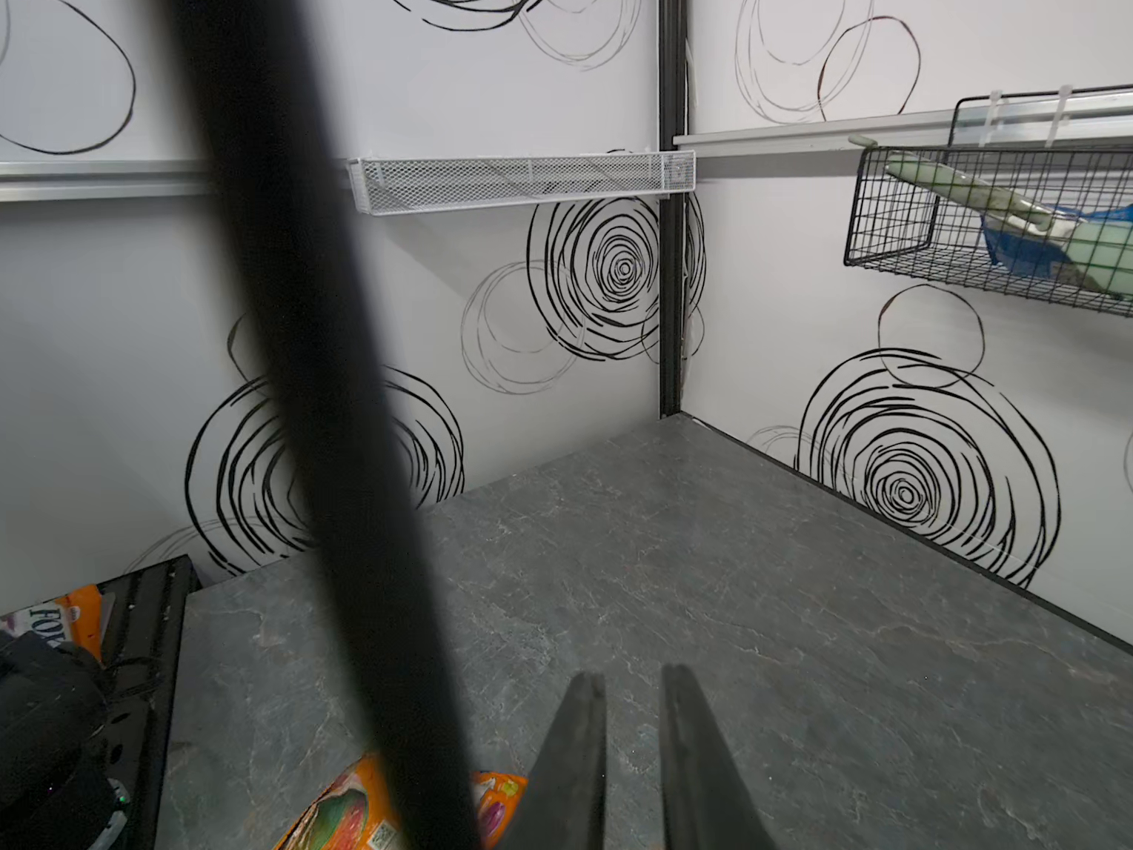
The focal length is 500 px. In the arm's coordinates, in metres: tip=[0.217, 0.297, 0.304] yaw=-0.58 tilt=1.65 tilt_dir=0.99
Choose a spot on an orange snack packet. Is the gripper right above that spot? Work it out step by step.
Orange snack packet: at (344, 811)
Spot straight below the gripper: below the image
Offset right in the image ≈ -0.179 m
Offset up in the image ≈ 0.128 m
Image right, in the arm's axes = (cos(yaw), sin(yaw)) = (cos(-0.58), sin(-0.58)) = (0.836, -0.548)
Image up, in the arm's axes = (-sin(yaw), cos(yaw)) = (0.548, 0.836)
Move = offset right × image right + offset up × image up = -0.179 × (0.836, -0.548) + 0.128 × (0.548, 0.836) = (-0.079, 0.205) m
Goal = tip + move = (0.217, 0.297) + (-0.079, 0.205) = (0.138, 0.502) m
Length of the move = √((-0.079)² + 0.205²) = 0.220 m
Lined up (within 0.02 m)? 0.220 ≥ 0.02, so no
